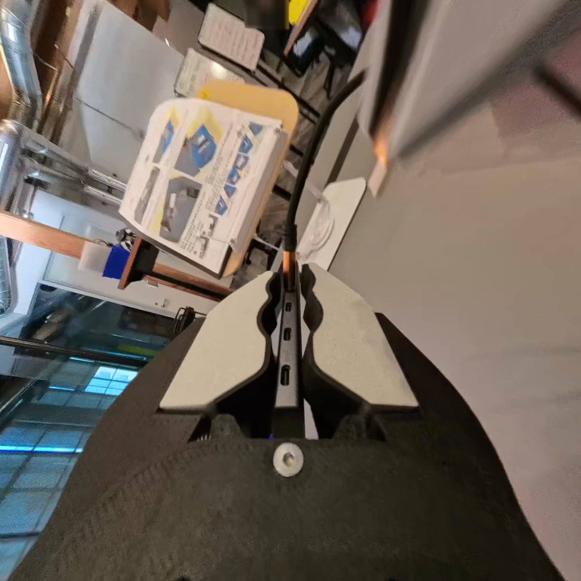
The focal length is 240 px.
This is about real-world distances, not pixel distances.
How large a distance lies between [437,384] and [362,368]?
2.0 centimetres

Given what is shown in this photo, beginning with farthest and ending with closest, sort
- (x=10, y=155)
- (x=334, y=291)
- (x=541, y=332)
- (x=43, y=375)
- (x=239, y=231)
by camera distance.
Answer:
(x=43, y=375), (x=10, y=155), (x=239, y=231), (x=541, y=332), (x=334, y=291)

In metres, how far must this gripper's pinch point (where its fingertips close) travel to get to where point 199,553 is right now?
0.118

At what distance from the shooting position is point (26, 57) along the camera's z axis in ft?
7.346

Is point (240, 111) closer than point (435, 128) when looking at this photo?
No

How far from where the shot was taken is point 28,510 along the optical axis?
3.846 meters

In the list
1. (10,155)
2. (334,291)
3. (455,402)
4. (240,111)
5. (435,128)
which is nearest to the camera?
(435,128)

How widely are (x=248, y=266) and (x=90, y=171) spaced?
2584mm

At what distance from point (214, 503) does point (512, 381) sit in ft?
0.775

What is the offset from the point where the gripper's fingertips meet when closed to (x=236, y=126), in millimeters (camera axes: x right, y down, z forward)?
(-97, -285, 296)

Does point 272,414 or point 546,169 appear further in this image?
point 546,169

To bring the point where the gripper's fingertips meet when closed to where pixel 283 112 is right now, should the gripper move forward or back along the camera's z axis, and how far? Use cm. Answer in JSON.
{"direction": "forward", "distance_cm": 26.9}

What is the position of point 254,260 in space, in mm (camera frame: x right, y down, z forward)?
(-509, -422, 3490)

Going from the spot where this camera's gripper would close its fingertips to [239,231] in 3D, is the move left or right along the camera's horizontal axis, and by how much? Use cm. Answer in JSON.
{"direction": "left", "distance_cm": 8.5}

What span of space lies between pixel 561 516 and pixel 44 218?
4.600 m

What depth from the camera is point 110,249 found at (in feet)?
4.901

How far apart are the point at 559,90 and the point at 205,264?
1.553 ft

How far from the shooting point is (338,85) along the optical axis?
2818 millimetres

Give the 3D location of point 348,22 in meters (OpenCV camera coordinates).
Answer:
(0.500, -2.314, 2.105)

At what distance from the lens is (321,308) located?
9.5 centimetres

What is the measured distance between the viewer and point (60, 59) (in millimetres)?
2711

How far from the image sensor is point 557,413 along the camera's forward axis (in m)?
0.163

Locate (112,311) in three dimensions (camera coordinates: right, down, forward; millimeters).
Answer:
(-3186, 376, 4361)

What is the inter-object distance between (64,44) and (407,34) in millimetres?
4522

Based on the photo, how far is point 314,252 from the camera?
52.2 centimetres

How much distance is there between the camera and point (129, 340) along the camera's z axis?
4628 mm

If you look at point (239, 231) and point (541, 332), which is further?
point (239, 231)
